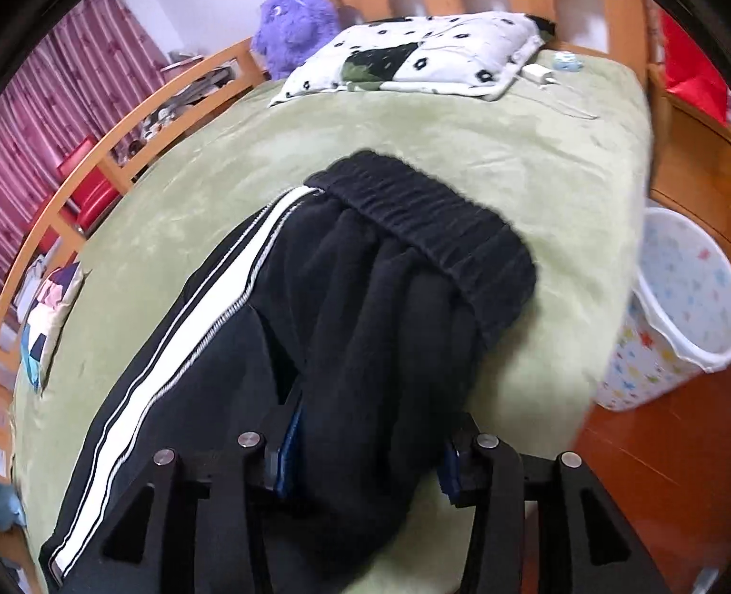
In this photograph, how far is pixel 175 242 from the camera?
353 millimetres

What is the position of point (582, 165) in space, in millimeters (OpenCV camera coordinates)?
(210, -132, 207)

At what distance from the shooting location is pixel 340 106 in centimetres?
45.8

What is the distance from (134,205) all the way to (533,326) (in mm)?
919

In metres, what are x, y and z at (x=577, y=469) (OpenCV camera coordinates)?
(0.058, 0.046, 0.054)

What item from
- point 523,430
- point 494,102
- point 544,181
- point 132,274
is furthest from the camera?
point 132,274

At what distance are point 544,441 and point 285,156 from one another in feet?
1.44

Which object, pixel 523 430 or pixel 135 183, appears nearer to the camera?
pixel 523 430

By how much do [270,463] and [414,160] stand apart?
28.3 centimetres

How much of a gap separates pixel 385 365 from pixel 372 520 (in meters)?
0.06

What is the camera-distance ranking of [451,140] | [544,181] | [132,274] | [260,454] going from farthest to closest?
1. [132,274]
2. [451,140]
3. [544,181]
4. [260,454]

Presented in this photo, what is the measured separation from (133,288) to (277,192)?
0.27 m

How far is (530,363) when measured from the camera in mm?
139

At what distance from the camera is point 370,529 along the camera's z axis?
0.254 ft

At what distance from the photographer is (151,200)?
0.56 m

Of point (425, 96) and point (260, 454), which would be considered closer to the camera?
point (260, 454)

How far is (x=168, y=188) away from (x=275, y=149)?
34.6cm

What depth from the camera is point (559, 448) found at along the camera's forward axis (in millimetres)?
107

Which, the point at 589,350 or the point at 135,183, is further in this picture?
the point at 135,183

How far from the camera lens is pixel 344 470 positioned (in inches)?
3.16

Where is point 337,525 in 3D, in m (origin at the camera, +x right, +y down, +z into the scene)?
(-0.010, 0.076, 0.076)

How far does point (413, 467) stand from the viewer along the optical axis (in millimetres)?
82

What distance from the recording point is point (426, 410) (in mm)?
86
